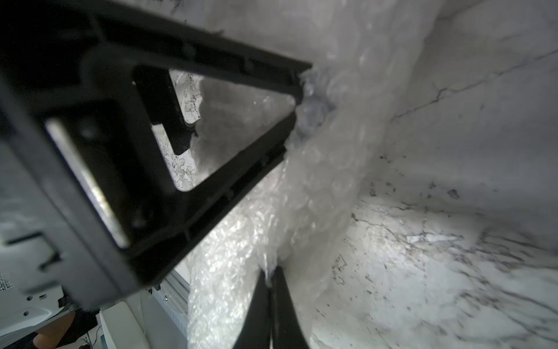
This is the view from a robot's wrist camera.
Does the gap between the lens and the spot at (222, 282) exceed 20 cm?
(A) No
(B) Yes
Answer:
A
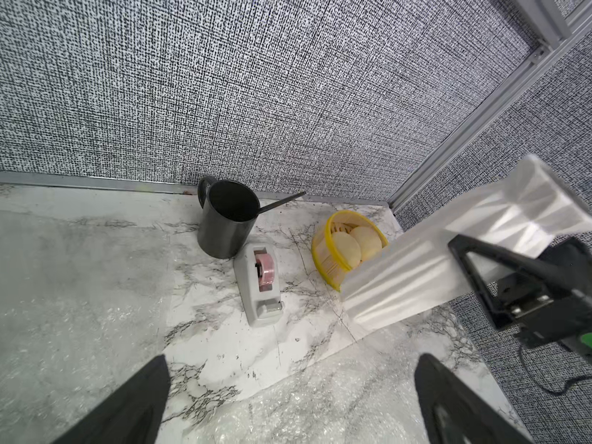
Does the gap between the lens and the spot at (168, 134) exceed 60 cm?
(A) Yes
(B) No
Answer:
B
